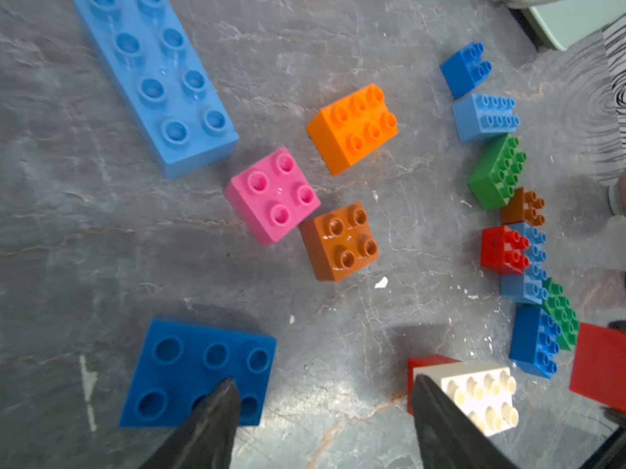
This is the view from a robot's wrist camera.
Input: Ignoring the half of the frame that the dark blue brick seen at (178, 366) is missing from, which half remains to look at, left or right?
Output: Left.
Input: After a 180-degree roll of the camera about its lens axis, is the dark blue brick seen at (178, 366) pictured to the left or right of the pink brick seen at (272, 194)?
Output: Right.
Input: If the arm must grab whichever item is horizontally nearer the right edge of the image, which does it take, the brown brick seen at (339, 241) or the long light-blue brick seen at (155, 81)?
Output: The brown brick.
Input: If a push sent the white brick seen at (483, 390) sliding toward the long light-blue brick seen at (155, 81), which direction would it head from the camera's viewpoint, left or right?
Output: Left.
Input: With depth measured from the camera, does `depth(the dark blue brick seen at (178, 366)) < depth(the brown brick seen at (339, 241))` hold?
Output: Yes.
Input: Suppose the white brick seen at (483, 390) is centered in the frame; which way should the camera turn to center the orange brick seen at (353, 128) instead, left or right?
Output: Left.
